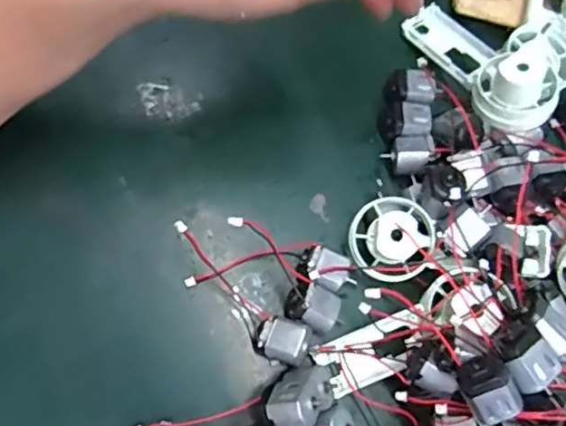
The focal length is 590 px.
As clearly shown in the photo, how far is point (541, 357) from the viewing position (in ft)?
0.745

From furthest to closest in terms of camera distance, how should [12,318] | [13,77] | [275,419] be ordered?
[12,318] > [275,419] > [13,77]

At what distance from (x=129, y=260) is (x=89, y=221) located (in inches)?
1.10

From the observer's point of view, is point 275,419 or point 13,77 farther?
point 275,419

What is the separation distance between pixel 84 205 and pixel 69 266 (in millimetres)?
31

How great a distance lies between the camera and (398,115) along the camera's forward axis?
1.005ft

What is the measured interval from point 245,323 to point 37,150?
13.2cm

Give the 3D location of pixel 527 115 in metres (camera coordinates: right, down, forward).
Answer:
(0.121, -0.048, 0.294)

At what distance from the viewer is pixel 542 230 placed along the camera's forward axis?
0.284m

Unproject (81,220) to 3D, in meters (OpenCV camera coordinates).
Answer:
(-0.099, 0.004, 0.290)

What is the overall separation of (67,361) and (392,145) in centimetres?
19.2

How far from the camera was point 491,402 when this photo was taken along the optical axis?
225 millimetres

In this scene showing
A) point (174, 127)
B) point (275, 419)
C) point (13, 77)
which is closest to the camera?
point (13, 77)

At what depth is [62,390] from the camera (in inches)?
10.59

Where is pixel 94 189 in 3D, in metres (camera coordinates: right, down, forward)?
(-0.093, -0.011, 0.292)

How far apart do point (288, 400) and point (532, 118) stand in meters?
0.180

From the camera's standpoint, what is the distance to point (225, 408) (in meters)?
0.269

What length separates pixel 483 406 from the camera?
225 mm

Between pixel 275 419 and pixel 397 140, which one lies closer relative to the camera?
pixel 275 419

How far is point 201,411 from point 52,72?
0.518ft

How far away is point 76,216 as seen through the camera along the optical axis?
29.0 centimetres

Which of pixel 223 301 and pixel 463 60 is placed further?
pixel 463 60

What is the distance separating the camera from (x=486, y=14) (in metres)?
0.333
